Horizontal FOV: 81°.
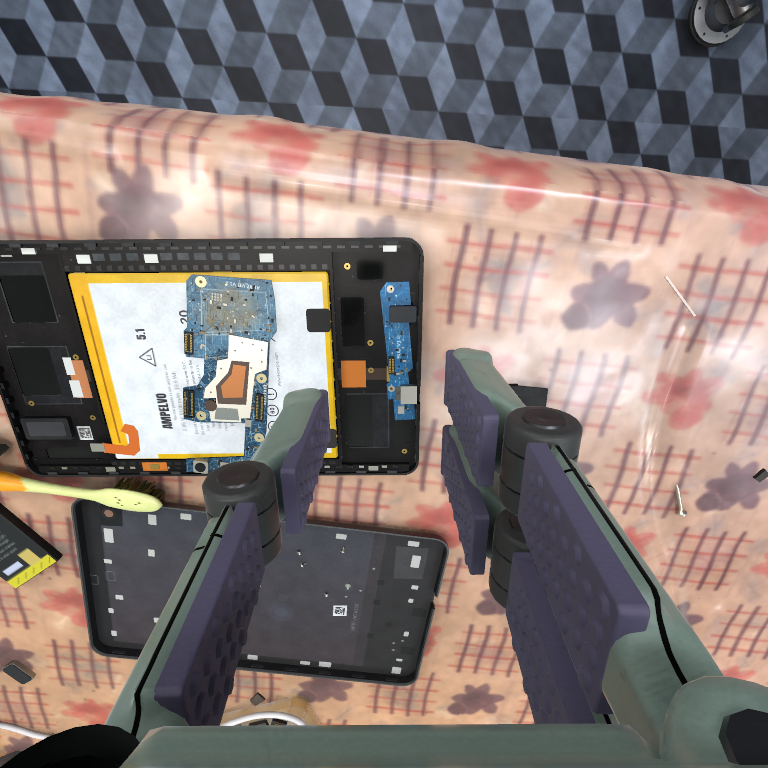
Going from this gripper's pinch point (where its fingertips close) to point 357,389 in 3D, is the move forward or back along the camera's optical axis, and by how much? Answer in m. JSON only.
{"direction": "forward", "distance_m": 0.094}

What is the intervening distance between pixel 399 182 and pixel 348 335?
0.071 meters

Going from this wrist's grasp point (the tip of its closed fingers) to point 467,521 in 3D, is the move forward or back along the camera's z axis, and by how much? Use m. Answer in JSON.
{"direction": "back", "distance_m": 0.018}

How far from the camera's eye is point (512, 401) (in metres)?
0.101

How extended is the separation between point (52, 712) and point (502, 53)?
1.066 m

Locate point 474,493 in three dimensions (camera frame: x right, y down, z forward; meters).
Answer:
(0.023, 0.028, 0.112)

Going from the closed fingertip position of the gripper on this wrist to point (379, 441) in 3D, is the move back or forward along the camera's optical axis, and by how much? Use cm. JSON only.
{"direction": "forward", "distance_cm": 10.4}

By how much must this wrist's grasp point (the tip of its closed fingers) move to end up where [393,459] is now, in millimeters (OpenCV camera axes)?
(4, 24, 108)

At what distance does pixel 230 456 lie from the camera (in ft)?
0.765

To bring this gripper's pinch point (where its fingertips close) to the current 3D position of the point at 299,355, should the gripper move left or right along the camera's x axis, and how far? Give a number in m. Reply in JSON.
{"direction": "left", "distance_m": 0.041}

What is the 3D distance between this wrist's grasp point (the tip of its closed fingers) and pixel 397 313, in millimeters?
90

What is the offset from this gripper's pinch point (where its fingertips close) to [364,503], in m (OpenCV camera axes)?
(-0.012, 0.051, 0.122)

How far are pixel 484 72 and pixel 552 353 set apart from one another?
0.822m

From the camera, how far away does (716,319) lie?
0.212 meters

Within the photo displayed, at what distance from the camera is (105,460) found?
239 mm

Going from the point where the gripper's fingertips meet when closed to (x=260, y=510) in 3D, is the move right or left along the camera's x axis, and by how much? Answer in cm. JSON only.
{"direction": "left", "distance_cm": 2.6}

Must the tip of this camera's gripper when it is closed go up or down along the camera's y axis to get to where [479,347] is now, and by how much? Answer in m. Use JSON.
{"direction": "up", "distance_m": 0.034}

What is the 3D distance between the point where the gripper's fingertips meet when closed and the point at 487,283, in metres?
0.110

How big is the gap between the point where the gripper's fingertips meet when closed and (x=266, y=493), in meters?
0.045

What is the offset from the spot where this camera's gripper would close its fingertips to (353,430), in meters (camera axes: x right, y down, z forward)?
(-0.017, 0.008, 0.103)
